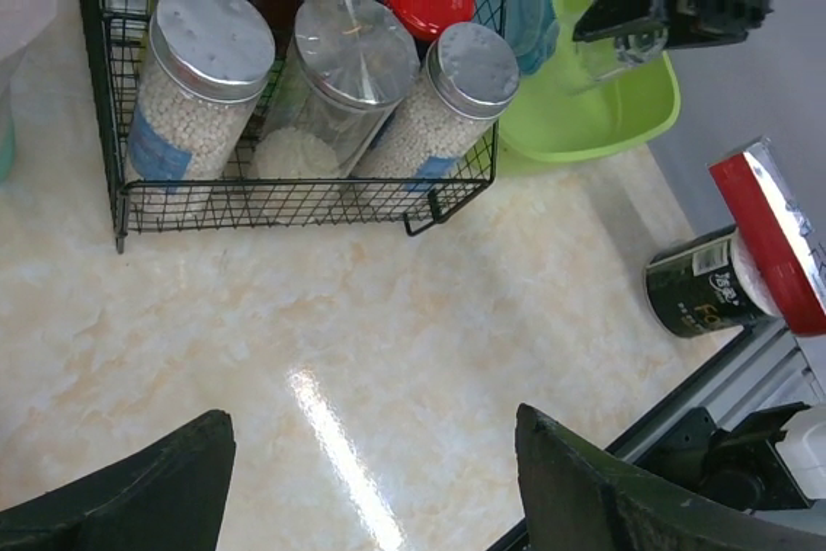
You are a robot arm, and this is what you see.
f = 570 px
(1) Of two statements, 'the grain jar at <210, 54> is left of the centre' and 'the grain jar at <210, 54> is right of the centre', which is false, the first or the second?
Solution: the second
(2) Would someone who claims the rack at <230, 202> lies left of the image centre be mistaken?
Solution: no
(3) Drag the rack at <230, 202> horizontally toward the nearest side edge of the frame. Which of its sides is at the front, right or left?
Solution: left
